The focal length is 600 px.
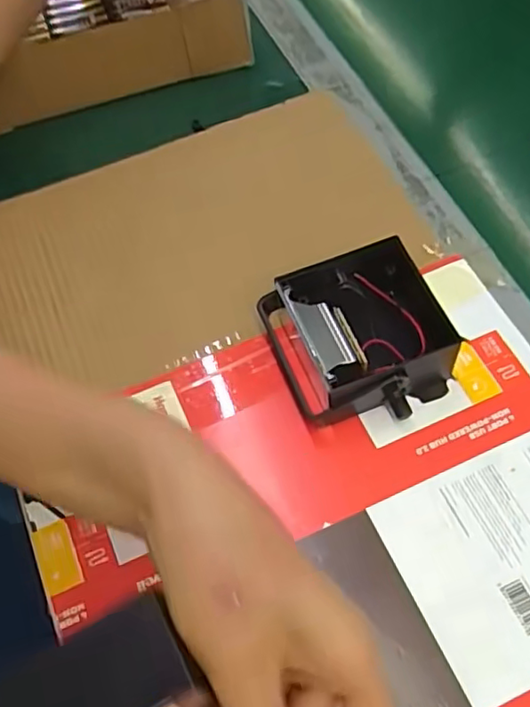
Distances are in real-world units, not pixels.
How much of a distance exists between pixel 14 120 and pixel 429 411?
39.7 cm

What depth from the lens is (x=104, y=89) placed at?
53.4 cm

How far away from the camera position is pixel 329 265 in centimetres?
37.0

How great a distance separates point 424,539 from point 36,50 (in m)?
0.442

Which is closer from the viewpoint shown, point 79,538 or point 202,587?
point 202,587

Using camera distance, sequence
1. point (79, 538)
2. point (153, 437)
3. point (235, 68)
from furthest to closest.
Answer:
point (235, 68) > point (79, 538) > point (153, 437)

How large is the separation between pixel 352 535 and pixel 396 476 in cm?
4.3

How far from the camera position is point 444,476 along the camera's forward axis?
324 mm

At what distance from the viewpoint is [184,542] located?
0.202 m

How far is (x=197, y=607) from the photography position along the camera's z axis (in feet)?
0.624

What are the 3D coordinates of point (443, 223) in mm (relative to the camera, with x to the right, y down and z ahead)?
(128, -84, 435)

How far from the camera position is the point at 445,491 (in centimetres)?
31.9

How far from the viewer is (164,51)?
0.523 metres

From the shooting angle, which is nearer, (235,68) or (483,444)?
(483,444)

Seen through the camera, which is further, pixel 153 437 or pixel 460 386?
pixel 460 386

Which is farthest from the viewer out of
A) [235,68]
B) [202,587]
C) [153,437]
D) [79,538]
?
[235,68]

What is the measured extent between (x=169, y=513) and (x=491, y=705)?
0.615 ft

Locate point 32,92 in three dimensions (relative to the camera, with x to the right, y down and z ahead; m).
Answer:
(-0.171, -0.185, 0.514)

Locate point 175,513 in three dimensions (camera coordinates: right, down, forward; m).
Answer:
(-0.031, 0.059, 0.208)

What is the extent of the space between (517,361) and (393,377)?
92 millimetres

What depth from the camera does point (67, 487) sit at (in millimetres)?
239

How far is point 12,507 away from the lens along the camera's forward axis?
20.56 inches

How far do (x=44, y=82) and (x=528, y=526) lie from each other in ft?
1.545
